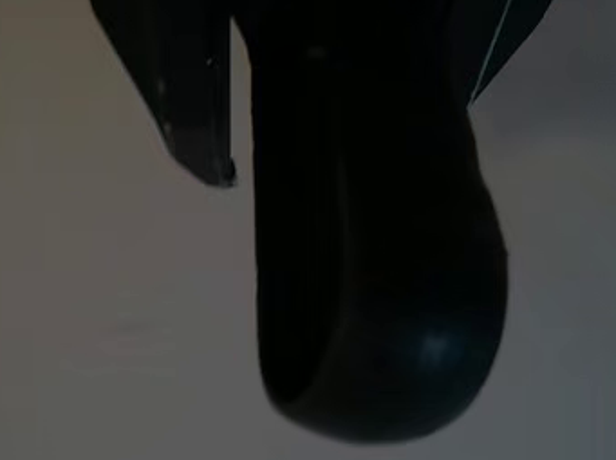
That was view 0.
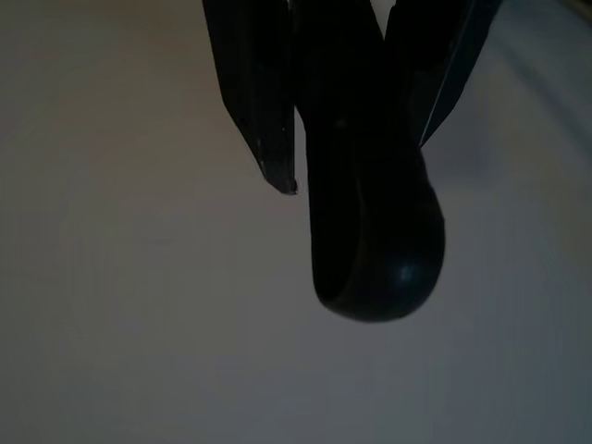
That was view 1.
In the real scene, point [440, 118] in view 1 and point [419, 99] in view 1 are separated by 0.8 cm, point to point.
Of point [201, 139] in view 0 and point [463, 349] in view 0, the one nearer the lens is point [463, 349] in view 0.
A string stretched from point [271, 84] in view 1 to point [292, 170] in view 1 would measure 2.7 cm.
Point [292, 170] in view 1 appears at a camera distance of 8.9 cm.
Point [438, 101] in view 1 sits 7.1 cm from the camera.
